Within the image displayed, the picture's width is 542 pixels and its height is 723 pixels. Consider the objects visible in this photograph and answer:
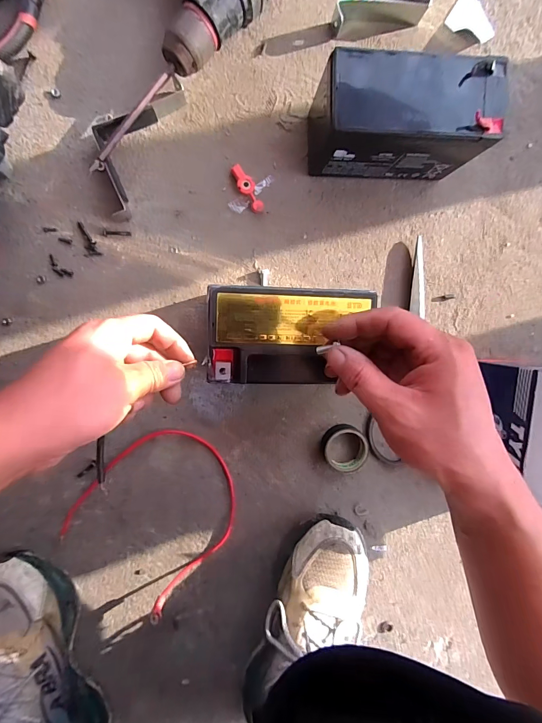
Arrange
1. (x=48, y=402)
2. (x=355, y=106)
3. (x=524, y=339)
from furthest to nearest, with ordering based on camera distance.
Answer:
(x=524, y=339) > (x=355, y=106) > (x=48, y=402)

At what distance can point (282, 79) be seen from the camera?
35.2 cm

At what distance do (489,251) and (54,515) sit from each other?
21.88 inches

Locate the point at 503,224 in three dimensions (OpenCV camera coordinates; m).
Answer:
(0.260, -0.153, 0.401)

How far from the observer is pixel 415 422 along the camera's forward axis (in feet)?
0.68

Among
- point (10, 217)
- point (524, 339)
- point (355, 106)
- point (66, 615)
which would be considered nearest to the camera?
point (355, 106)

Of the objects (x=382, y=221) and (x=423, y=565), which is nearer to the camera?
(x=382, y=221)

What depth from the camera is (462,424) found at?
20.1cm

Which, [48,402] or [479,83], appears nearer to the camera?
[48,402]

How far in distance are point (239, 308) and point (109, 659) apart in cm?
42.4

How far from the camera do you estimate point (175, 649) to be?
412 mm

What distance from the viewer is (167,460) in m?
0.40

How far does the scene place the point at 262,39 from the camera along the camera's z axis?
1.130 ft

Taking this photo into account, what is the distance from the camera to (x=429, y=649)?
45.1 centimetres

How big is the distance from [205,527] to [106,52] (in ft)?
1.59

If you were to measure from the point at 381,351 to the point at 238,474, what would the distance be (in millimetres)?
226

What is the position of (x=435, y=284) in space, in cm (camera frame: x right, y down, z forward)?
(18.5, -8.6, 40.2)

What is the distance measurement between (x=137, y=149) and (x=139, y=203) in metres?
0.05

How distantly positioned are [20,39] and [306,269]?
322 millimetres

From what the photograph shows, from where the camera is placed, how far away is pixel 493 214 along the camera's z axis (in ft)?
1.31

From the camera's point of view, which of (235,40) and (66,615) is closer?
(235,40)

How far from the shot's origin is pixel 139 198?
13.94 inches

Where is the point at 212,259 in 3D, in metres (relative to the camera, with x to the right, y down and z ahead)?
(-0.061, -0.106, 0.372)
